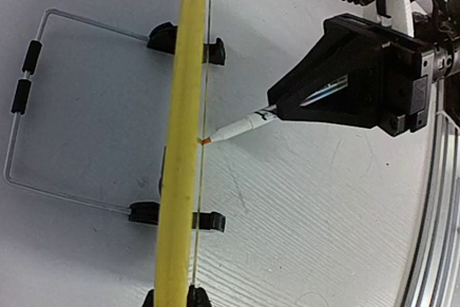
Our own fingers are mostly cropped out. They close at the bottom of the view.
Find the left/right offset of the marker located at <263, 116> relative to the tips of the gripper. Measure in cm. right 5.6
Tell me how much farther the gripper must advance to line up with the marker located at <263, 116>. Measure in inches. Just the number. 6.1
